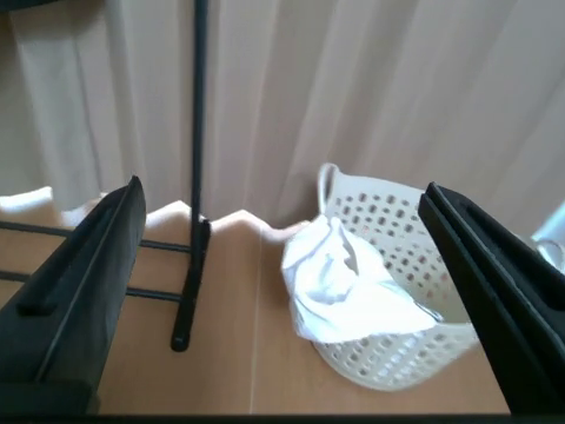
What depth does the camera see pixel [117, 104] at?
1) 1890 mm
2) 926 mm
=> 2) 926 mm
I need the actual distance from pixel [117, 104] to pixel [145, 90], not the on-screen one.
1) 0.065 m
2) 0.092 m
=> 2) 0.092 m
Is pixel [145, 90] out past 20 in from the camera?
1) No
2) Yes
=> 2) Yes
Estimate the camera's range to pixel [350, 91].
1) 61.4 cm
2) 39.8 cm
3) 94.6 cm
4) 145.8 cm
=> 3) 94.6 cm
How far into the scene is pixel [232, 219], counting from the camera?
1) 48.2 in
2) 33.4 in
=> 1) 48.2 in
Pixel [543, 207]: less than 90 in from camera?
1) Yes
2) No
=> 1) Yes
